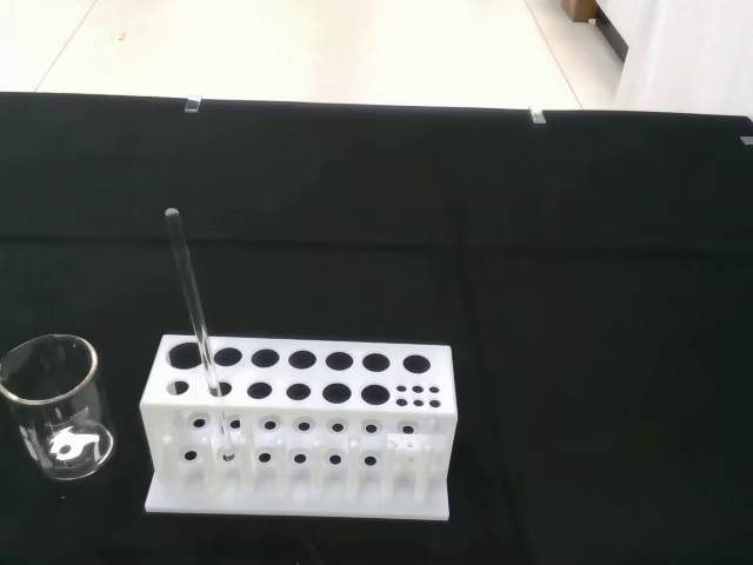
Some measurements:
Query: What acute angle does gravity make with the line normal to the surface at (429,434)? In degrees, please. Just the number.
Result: 87
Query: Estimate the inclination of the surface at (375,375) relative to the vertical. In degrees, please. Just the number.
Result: 86
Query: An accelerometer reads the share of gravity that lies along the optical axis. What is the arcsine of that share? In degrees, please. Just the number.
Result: 41
